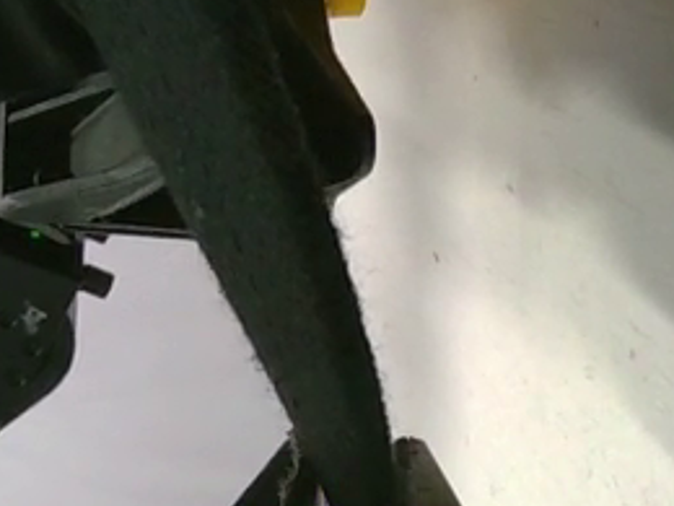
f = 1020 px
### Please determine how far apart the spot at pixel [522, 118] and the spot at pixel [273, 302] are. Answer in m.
Estimated: 0.242 m.

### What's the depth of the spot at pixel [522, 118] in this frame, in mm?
It's about 330 mm away.

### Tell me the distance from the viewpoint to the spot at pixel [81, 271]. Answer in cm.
36.4 cm or so.

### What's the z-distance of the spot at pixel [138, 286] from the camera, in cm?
Estimated at 74.9 cm.

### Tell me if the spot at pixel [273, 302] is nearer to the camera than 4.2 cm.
no

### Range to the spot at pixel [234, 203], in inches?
The camera is 3.8 in from the spot at pixel [234, 203].

